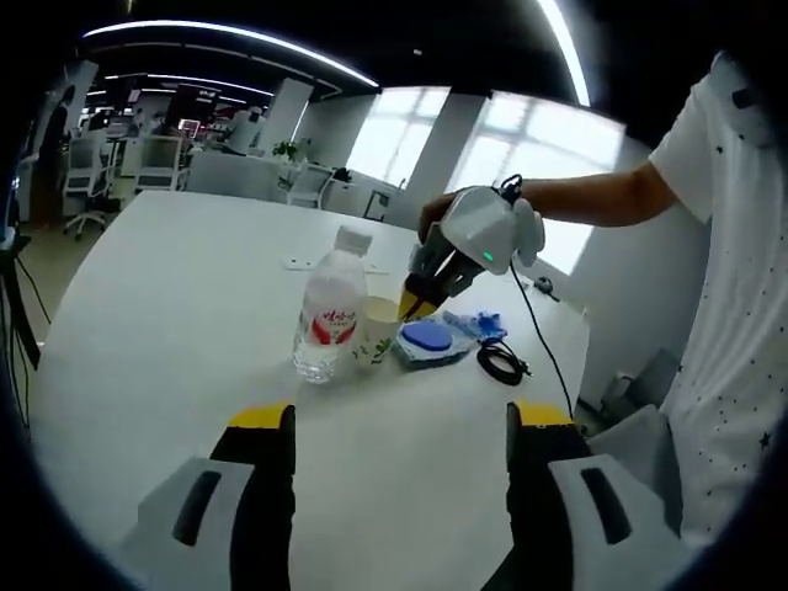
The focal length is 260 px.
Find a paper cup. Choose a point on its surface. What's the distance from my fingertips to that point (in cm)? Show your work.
Where the fingertips would meet: at (396, 392), depth ≈ 12.4 cm
Paper cup: at (376, 333), depth ≈ 30.1 cm
Ahead = object depth − fingertip depth = 30.1 − 12.4 = 17.7 cm
Right of the fingertips ≈ -2.7 cm
Down from the fingertips ≈ -0.4 cm
Distance = √(ahead² + right² + down²) = √(17.7² + (-2.7)² + (-0.4)²) = 17.9 cm
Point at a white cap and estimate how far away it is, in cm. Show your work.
Position in the image: (351, 240)
Edges: (336, 235), (369, 246)
Apparent span = √((369 − 336)² + (246 − 235)²) = 35 px
Real span ≈ 3.1 cm
Depth = focal length × real span / apparent span = 260 × 3.1 / 35 = 23.0 cm
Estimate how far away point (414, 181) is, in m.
3.283
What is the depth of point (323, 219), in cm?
96.2
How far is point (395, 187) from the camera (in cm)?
352.7
